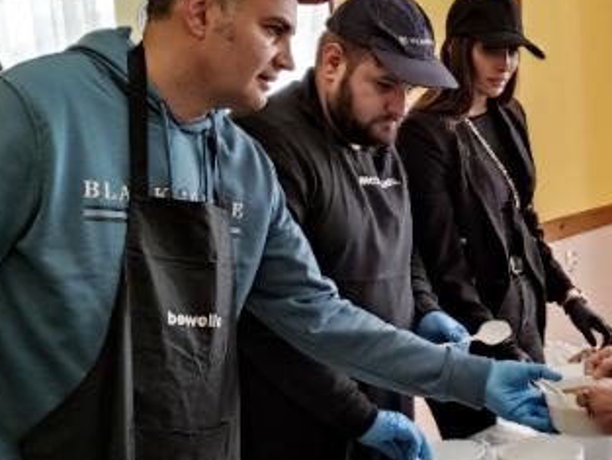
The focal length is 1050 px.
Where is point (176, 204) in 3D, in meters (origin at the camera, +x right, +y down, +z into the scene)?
(-0.18, -0.04, 1.59)

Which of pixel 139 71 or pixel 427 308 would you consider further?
pixel 427 308

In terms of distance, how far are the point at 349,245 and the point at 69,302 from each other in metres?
0.78

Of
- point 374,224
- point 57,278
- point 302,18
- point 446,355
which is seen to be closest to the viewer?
point 57,278

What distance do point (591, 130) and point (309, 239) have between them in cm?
292

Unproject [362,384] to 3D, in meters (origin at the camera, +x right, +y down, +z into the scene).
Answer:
(0.12, 0.33, 2.26)

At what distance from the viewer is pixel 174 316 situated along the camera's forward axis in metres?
1.58

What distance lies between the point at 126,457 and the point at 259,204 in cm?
49

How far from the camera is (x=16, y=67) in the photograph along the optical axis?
5.19 ft

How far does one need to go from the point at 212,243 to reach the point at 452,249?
117 centimetres

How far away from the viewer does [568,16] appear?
4534 millimetres

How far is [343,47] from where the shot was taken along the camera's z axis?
2189 millimetres

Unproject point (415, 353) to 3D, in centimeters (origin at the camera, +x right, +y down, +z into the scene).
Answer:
(20, 22, 190)

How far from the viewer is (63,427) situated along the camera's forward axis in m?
1.51

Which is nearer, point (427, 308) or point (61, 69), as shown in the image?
point (61, 69)

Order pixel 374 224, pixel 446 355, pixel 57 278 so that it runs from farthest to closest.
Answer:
pixel 374 224
pixel 446 355
pixel 57 278

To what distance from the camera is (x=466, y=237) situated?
9.10ft

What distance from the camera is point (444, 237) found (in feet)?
8.80

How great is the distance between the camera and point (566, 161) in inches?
178

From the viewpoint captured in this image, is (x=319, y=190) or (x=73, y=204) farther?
(x=319, y=190)

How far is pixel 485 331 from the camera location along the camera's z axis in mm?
2314

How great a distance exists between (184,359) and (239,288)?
0.77 ft

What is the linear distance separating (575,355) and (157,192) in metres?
0.86
